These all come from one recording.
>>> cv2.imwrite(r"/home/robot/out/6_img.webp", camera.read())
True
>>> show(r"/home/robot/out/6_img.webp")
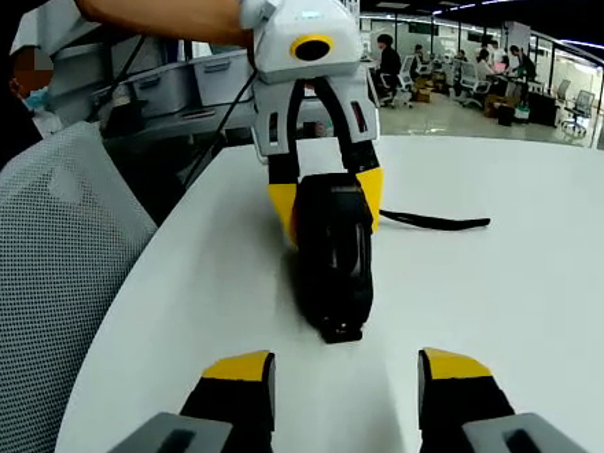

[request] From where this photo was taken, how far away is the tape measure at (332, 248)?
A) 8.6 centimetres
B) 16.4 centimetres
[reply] B
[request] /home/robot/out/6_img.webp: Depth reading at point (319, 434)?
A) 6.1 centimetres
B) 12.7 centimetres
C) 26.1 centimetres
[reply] B
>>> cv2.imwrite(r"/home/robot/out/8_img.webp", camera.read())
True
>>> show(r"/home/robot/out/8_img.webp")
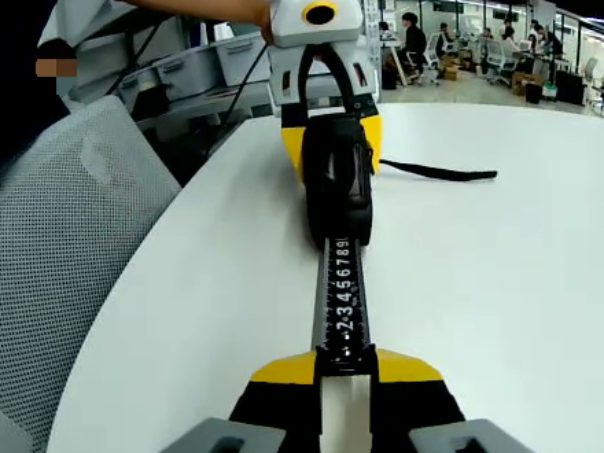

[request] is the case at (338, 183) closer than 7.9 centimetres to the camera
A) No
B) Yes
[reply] A
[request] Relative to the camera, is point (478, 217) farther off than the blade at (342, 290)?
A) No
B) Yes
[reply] B
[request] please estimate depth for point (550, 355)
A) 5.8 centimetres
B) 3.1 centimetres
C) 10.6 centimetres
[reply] C
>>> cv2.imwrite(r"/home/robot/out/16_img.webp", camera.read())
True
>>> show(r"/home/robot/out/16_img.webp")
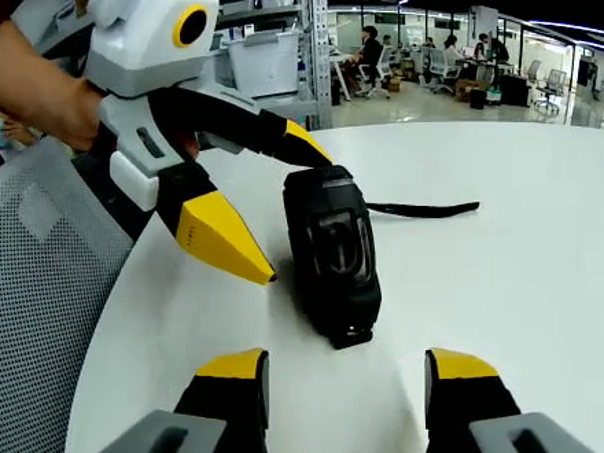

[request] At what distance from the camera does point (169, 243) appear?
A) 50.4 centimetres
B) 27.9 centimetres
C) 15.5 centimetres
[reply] B
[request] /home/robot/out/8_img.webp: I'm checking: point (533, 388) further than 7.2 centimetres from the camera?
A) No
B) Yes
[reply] B
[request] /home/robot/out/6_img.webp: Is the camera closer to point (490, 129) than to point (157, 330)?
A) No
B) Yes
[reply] A
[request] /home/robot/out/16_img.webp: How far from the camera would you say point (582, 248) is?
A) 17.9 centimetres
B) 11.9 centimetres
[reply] A
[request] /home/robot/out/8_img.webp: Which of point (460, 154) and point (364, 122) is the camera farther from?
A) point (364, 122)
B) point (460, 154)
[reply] B
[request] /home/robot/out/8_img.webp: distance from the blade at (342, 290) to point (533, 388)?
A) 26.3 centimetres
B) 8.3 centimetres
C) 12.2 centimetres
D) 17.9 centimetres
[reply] C
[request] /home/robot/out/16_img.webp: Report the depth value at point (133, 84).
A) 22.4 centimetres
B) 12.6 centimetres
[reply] B
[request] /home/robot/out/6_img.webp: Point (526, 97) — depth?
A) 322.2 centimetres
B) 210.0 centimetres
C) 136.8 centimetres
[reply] A
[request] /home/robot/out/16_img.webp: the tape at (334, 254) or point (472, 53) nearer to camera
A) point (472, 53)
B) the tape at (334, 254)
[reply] B
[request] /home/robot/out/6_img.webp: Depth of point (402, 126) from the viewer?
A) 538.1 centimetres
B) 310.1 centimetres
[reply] B
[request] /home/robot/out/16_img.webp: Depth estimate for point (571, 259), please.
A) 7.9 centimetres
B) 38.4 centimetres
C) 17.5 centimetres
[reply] C
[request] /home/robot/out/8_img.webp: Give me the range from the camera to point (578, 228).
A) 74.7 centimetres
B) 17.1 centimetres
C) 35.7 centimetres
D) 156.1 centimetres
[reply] B
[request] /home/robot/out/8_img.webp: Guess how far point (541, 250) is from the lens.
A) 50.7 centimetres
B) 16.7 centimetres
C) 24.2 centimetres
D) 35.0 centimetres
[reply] B
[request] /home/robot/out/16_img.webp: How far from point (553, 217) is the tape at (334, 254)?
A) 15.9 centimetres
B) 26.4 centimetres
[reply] B
